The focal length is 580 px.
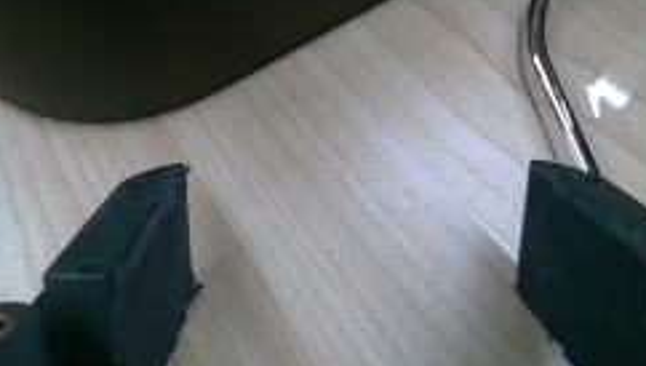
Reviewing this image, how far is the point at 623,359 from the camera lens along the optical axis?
6.8 centimetres

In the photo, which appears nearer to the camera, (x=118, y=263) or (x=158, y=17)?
(x=118, y=263)

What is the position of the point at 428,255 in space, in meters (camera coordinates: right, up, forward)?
(0.019, -0.013, 0.109)

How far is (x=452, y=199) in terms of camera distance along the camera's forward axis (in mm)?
115

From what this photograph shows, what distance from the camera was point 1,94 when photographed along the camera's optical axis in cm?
11.9

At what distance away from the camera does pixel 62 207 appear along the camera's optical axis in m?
0.112

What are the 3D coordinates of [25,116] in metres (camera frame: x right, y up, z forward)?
(-0.064, 0.014, 0.122)

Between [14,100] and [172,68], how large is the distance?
0.036 m

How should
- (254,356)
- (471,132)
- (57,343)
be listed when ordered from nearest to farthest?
(57,343)
(254,356)
(471,132)

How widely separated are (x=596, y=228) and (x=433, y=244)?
0.040m

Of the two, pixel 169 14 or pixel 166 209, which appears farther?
pixel 169 14

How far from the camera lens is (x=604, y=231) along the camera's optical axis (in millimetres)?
71

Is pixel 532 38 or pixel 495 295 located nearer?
pixel 495 295

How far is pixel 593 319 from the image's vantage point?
0.243 ft

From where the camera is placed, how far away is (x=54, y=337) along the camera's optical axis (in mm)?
61

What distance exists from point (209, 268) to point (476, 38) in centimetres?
8.0

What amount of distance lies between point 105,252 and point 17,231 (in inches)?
2.24

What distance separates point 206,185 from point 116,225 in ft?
0.149

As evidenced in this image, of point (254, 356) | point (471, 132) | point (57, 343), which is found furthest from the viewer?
point (471, 132)

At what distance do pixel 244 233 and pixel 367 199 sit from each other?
2.5 cm

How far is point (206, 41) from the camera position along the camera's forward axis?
0.111 metres

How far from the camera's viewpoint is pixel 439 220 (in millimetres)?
112

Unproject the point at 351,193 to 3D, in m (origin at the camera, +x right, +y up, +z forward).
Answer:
(0.005, -0.002, 0.115)
